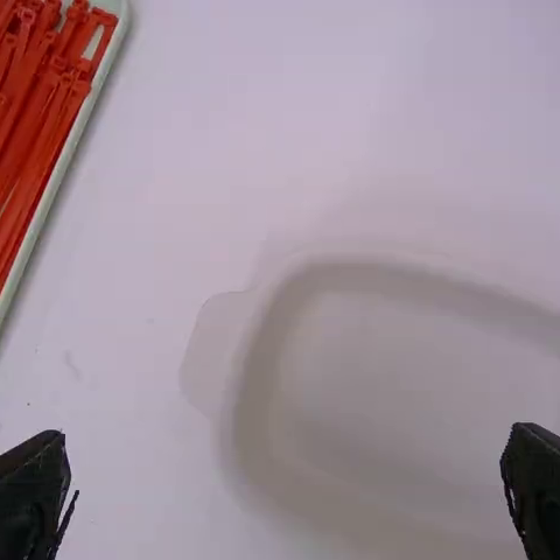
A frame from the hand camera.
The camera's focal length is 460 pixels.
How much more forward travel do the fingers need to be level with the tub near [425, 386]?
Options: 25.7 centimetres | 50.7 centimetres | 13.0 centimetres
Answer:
13.0 centimetres
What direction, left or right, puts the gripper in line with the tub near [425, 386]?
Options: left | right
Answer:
right
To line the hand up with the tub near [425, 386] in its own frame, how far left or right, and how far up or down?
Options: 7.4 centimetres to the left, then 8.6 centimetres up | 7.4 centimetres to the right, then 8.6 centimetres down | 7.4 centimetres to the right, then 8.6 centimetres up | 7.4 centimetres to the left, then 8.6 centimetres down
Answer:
7.4 centimetres to the right, then 8.6 centimetres down
